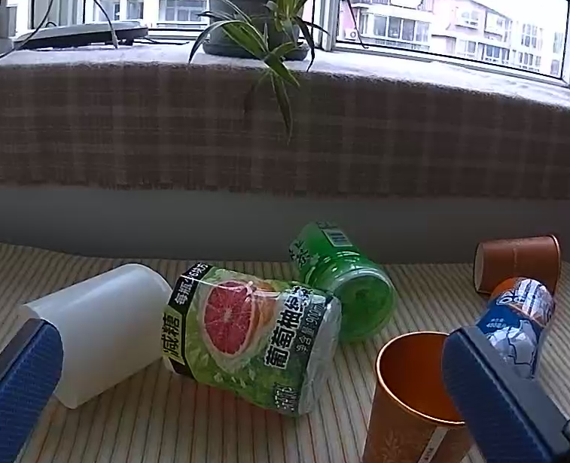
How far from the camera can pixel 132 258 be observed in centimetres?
45.9

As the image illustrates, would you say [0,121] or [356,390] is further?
[0,121]

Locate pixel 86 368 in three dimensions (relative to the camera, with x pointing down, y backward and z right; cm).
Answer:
(8.1, -24.3, -11.3)

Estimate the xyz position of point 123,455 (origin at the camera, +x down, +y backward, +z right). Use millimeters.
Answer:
(132, -236, -90)

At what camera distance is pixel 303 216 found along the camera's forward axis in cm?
50.4

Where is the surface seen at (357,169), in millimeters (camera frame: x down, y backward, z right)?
(-66, -492, 78)

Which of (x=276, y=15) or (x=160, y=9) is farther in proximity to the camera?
(x=160, y=9)

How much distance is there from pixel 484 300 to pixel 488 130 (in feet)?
0.646

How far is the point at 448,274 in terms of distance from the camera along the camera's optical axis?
1.594ft

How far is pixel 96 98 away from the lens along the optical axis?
1.384 feet

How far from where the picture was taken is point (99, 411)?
10.35 inches

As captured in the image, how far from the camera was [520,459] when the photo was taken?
0.232ft

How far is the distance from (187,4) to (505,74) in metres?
0.965

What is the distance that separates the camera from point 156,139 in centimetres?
44.8

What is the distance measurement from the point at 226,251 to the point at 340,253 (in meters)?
0.169

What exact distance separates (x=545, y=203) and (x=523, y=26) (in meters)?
0.999

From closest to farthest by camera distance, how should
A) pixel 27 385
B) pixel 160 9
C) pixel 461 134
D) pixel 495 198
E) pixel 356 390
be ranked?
1. pixel 27 385
2. pixel 356 390
3. pixel 461 134
4. pixel 495 198
5. pixel 160 9

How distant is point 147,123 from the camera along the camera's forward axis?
44.0 centimetres

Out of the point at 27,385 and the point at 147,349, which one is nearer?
the point at 27,385

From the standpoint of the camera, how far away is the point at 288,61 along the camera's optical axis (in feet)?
1.721

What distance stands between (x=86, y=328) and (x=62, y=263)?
201mm

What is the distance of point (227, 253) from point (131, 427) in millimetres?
271

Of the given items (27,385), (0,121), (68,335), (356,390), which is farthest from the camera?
(0,121)
